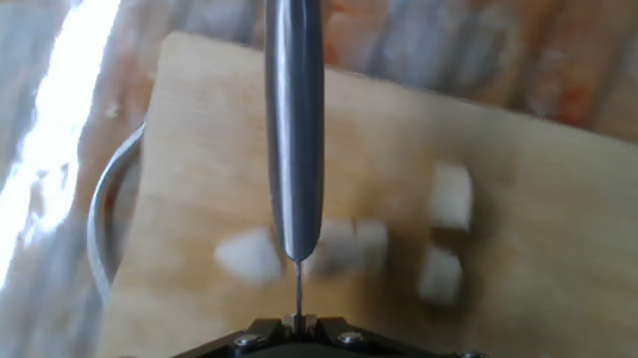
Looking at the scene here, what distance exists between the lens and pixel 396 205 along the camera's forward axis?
0.299 metres

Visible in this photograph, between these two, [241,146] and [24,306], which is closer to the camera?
[241,146]

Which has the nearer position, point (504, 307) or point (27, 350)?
point (504, 307)

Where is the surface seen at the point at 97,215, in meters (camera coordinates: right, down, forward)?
(-0.140, 0.023, 0.337)

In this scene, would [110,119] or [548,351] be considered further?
[110,119]

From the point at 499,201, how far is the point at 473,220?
1.7cm

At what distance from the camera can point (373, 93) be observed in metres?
0.293

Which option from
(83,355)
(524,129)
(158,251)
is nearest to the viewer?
(524,129)

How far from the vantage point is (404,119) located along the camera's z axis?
0.293 meters

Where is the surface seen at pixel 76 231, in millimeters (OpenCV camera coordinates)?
(-155, 33, 342)

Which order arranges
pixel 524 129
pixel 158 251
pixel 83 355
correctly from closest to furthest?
1. pixel 524 129
2. pixel 158 251
3. pixel 83 355

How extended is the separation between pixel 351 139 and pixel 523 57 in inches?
4.08

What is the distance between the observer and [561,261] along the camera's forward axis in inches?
11.53

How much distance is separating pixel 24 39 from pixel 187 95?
4.57 inches

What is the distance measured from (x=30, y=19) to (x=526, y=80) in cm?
29.5

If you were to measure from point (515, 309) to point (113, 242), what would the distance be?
0.244 meters

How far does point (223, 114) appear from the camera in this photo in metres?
0.304

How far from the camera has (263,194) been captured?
1.008 feet

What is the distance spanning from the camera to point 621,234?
11.31 inches

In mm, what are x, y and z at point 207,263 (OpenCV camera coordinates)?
(-66, 50, 318)

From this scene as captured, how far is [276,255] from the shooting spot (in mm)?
311

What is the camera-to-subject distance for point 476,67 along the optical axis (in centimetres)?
30.1

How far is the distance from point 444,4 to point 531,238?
136 mm
